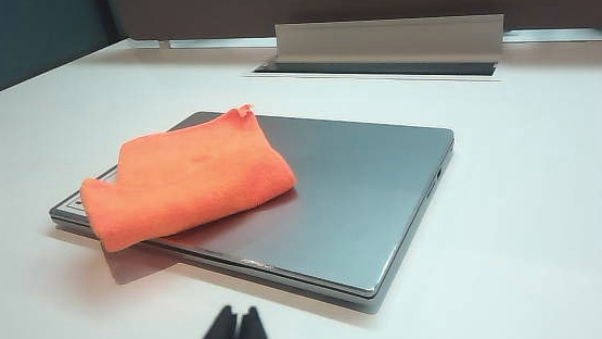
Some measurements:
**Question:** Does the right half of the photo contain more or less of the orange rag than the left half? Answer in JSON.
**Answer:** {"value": "less"}

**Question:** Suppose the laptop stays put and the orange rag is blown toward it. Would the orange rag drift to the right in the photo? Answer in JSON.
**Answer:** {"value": "yes"}

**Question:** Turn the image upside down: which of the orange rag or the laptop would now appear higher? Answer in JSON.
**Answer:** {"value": "the laptop"}

